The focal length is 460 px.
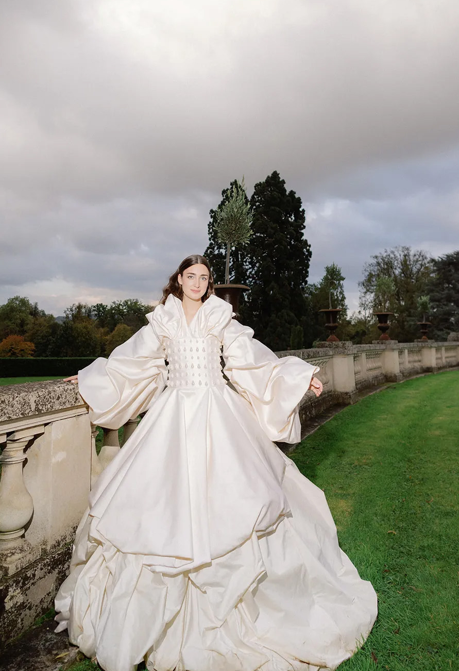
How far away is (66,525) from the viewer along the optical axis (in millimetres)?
2918

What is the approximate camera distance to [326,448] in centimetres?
666

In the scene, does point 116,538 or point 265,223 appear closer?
point 116,538

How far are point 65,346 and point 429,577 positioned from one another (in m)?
37.3

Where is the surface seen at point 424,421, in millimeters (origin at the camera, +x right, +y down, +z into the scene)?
(3763, 1667, 8781)

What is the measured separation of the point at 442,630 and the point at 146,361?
2.36m

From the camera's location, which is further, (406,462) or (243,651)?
(406,462)

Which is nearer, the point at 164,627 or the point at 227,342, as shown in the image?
the point at 164,627

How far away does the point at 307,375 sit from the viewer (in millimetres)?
3006

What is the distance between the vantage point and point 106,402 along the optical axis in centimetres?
290

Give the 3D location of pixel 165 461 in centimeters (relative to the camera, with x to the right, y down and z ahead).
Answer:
(-35, 68, 244)

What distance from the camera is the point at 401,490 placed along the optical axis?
4.96 meters

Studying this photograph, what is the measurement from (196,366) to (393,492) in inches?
126

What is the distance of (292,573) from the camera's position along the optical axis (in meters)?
2.38

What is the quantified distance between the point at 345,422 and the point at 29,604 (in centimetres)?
674

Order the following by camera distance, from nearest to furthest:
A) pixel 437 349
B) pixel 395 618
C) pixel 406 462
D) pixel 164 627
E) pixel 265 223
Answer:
pixel 164 627, pixel 395 618, pixel 406 462, pixel 437 349, pixel 265 223

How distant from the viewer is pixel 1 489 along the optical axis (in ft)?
8.20

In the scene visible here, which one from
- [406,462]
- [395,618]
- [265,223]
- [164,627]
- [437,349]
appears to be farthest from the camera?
[265,223]

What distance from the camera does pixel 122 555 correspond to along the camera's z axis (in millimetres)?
2262

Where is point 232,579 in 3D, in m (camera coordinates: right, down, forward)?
(0.02, 1.21, 2.21)

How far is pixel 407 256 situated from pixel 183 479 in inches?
1809

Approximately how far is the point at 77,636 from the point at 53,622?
355mm

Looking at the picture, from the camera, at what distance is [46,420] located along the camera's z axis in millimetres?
2708
